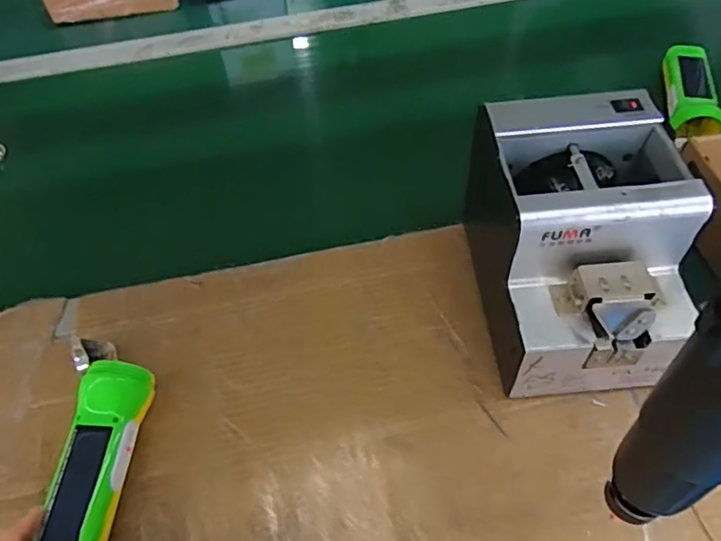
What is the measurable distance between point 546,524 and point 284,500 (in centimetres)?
18.1

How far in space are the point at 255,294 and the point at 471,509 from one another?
0.249 metres

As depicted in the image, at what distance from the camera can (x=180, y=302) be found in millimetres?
496

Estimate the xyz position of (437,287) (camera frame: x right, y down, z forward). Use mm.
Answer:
(69, 15, 488)

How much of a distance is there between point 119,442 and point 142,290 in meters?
0.161

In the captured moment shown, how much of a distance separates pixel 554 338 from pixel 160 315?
331 mm

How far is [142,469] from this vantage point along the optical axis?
1.338 ft

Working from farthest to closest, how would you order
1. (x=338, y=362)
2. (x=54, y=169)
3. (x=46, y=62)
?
1. (x=46, y=62)
2. (x=54, y=169)
3. (x=338, y=362)

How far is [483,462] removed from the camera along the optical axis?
1.310 ft

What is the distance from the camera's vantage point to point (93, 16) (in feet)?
2.744

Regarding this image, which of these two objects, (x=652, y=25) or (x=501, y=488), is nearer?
(x=501, y=488)

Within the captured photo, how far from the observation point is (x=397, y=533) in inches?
14.62

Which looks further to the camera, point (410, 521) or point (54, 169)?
point (54, 169)

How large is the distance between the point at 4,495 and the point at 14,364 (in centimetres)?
11.1

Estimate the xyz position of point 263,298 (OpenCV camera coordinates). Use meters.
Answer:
(-0.087, 0.025, 0.491)

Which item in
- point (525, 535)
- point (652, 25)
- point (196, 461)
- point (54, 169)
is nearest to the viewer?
point (525, 535)

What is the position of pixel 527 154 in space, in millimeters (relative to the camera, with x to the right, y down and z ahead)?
(126, -87, 414)

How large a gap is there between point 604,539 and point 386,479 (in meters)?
0.148

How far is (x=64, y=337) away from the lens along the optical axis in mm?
486

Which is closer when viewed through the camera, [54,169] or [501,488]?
[501,488]

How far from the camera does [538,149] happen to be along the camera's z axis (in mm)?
412

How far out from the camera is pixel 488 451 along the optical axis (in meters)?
0.403

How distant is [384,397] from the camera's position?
43.0 centimetres
